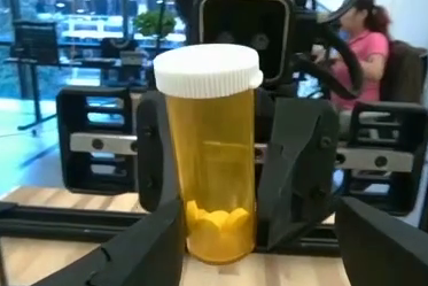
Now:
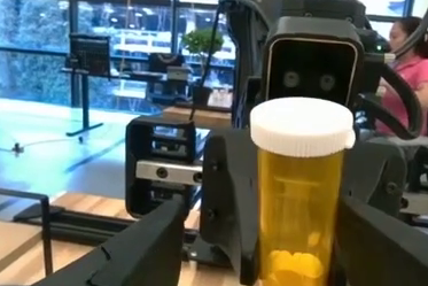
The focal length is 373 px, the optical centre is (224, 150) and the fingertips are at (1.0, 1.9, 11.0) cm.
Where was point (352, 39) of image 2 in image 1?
out of view
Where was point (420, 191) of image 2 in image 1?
[357, 146]
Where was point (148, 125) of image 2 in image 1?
[80, 95]
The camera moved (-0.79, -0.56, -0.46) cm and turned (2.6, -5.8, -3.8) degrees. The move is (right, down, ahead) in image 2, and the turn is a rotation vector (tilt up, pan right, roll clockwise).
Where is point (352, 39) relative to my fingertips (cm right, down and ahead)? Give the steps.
Match in image 1: out of view, so can't triangulate
Depth by eye ≈ 18.2 cm
Right of the camera = (x - centre x) · depth / focal length = (352 - 224) · 18.2 / 373 = 6.2 cm
Down from the camera = (y - centre y) · depth / focal length = (39 - 150) · 18.2 / 373 = -5.4 cm
From the fingertips = (right, down, depth) - fingertips = (6.2, -5.4, 18.2) - (1.0, 1.9, 11.0) = (5.2, -7.3, 7.2) cm
If I closed now, would that point be between the fingertips? no
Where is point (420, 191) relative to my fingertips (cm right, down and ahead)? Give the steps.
Match in image 1: (357, 146)
Lens distortion: too large to triangulate
Depth by eye ≈ 18.5 cm
Right of the camera = (x - centre x) · depth / focal length = (420 - 224) · 18.5 / 373 = 9.7 cm
Down from the camera = (y - centre y) · depth / focal length = (191 - 150) · 18.5 / 373 = 2.0 cm
From the fingertips = (right, down, depth) - fingertips = (9.7, 2.0, 18.5) - (1.0, 1.9, 11.0) = (8.7, 0.1, 7.5) cm
If I closed now, would that point be between the fingertips? no
